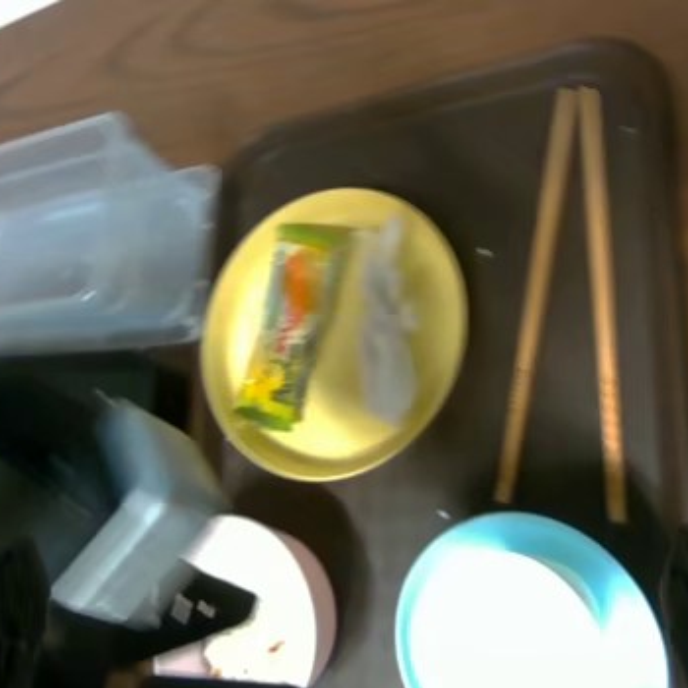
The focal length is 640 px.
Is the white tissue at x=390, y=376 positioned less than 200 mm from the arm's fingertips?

no

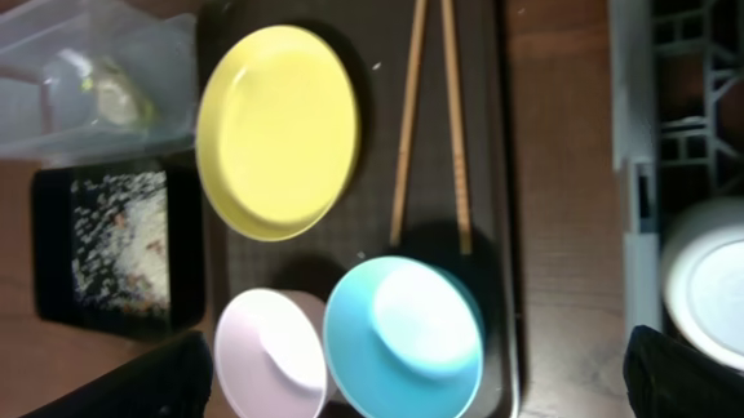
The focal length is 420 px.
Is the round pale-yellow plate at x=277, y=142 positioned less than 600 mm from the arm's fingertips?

yes

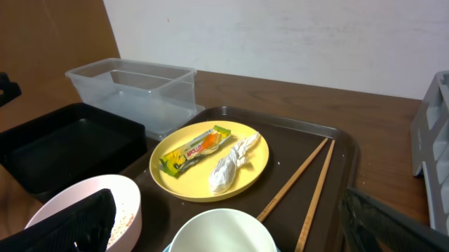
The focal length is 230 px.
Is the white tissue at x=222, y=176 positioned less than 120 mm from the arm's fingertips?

no

